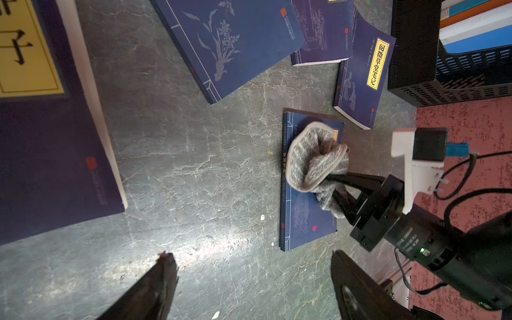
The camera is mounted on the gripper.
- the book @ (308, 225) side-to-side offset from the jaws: 8.6 centimeters right.
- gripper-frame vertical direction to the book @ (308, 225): Down.
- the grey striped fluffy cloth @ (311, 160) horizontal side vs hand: Right.
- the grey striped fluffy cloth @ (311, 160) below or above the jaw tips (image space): Above.
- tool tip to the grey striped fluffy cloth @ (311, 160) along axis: 16.0 centimeters.
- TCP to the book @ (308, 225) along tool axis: 14.8 centimeters.
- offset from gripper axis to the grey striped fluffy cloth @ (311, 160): 8.1 centimeters right / 2.7 centimeters down.
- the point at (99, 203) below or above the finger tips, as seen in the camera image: Above.
